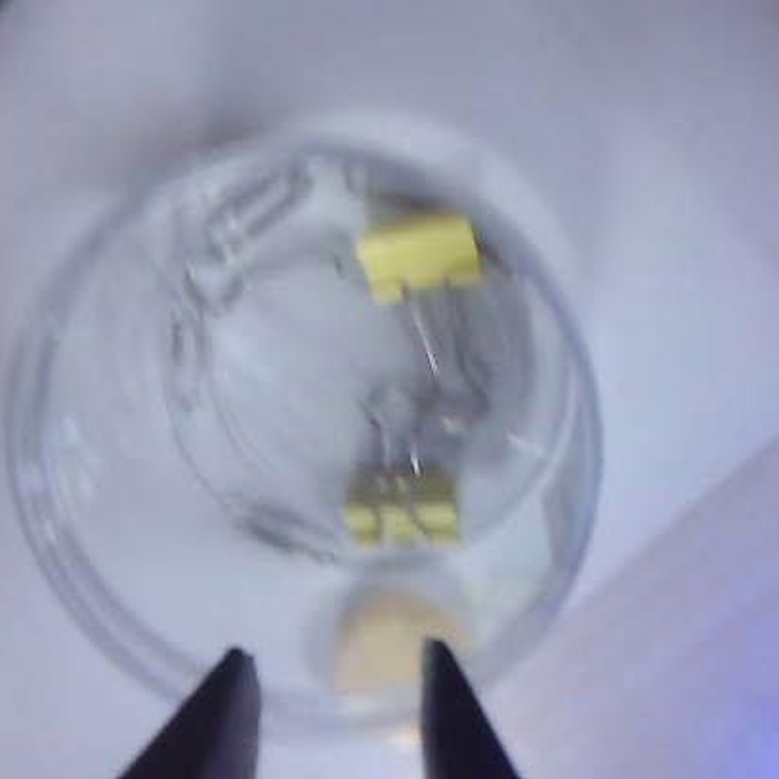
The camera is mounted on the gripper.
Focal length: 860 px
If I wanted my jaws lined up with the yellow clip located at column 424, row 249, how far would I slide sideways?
0.8 cm to the right
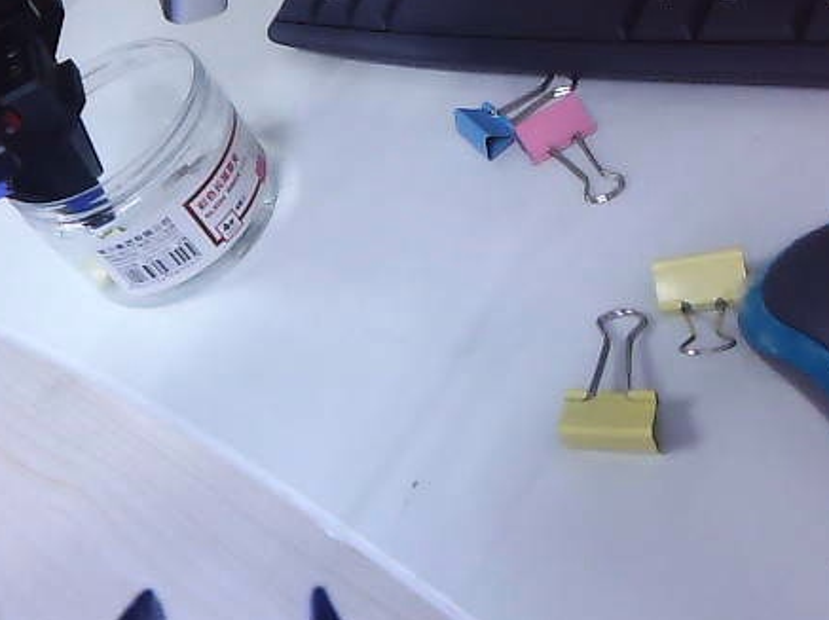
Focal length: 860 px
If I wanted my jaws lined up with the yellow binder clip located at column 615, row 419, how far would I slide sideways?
8.8 cm to the right
